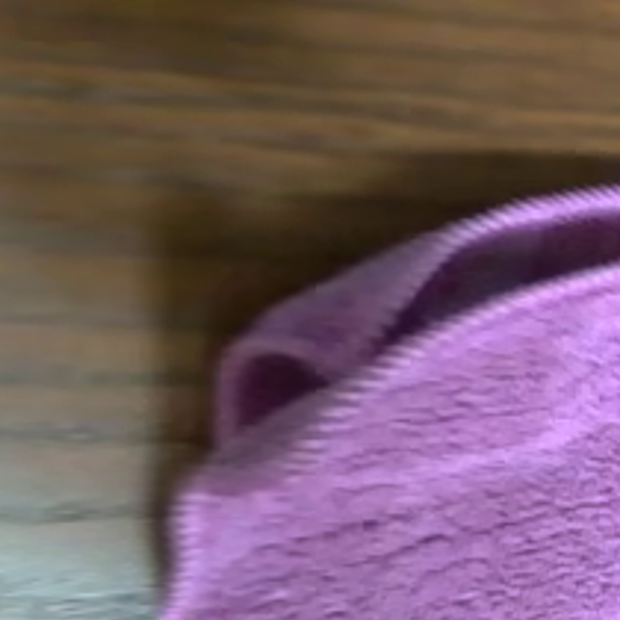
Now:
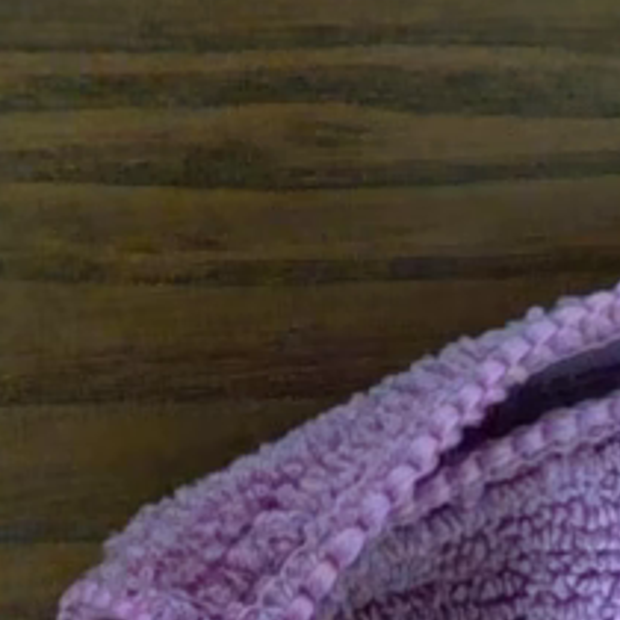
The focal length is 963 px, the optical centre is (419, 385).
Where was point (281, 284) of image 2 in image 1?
[329, 206]
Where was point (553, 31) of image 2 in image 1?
[464, 92]
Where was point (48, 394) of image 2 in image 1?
[210, 254]
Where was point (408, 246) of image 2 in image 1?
[391, 192]
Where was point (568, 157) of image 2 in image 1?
[468, 154]
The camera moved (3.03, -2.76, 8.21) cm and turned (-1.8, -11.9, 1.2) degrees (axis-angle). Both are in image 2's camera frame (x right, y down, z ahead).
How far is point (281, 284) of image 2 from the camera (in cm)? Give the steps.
Match in image 1: (329, 206)
Lens distortion: small
Without the rotation = (329, 206) rotated by (1.8, 11.9, -1.2) degrees = (526, 174)
Shift in x = 526 − 281 = 245 px
Pixels from centre = 526 − 419 = 107 px
Depth = (focal length × move right − pixels from centre × move ahead) ÷ shift = (963 × 3.03 − 107 × 8.21) ÷ 245 = (2917.89 − 878.47) ÷ 245 = 2039.42 ÷ 245 = 8.3 cm
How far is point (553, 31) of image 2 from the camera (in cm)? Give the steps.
Match in image 1: (464, 92)
Lens distortion: small
Without the rotation = (464, 92) rotated by (1.8, 11.9, -1.2) degrees = (664, 46)
Shift in x = 664 − 553 = 111 px
Pixels from centre = 664 − 419 = 245 px
Depth = (focal length × move right − pixels from centre × move ahead) ÷ shift = (963 × 3.03 − 245 × 8.21) ÷ 111 = (2917.89 − 2011.45) ÷ 111 = 906.44 ÷ 111 = 8.2 cm
